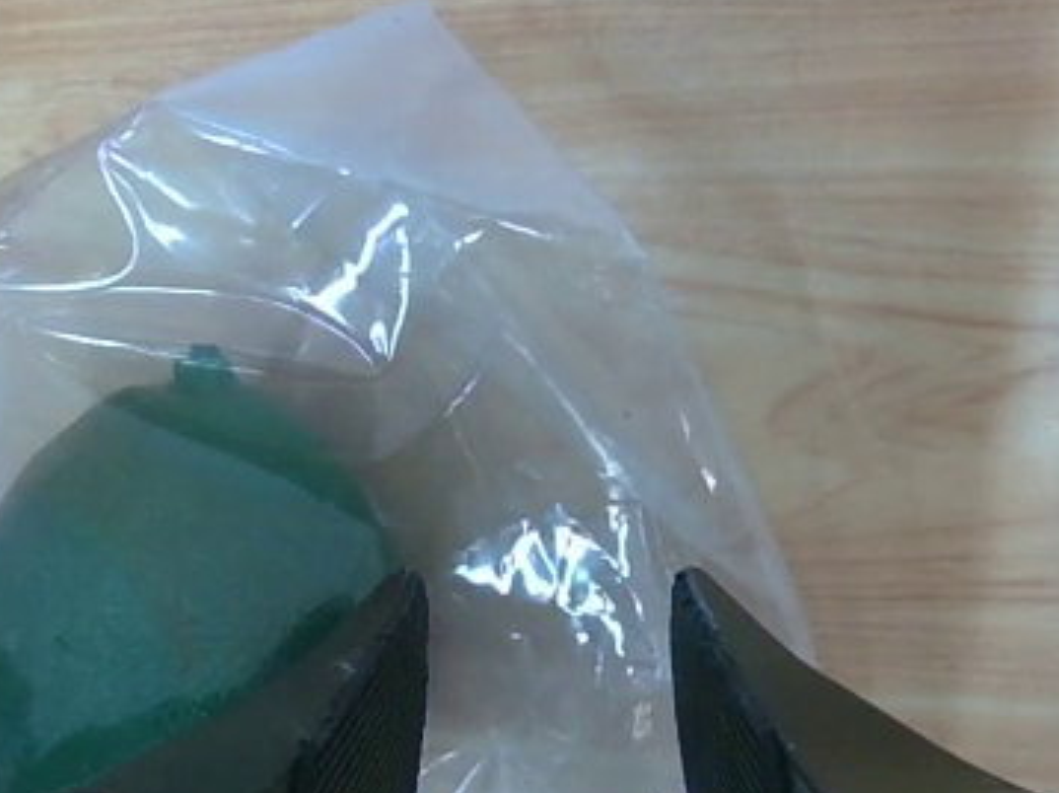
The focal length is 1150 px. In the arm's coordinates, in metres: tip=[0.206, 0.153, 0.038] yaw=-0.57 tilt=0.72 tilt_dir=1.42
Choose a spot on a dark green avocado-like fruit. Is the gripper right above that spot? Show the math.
Dark green avocado-like fruit: at (131, 578)
Spot straight below the gripper: (610, 548)
Error right in the image ≈ -0.046 m
Error up in the image ≈ 0.006 m (as if seen from straight overhead; perspective puts the point's pixel below the landing spot)
Image right, in the arm's axes = (cos(yaw), sin(yaw)) = (cos(-0.57), sin(-0.57)) = (0.842, -0.540)
Image up, in the arm's axes = (-sin(yaw), cos(yaw)) = (0.540, 0.842)
Move = error right × image right + error up × image up = -0.046 × (0.842, -0.540) + 0.006 × (0.540, 0.842) = (-0.035, 0.030) m
Goal = tip + move = (0.206, 0.153) + (-0.035, 0.030) = (0.171, 0.183) m
Length of the move = √((-0.035)² + 0.030²) = 0.046 m
Lined up (within 0.02 m)? 0.046 ≥ 0.02, so no
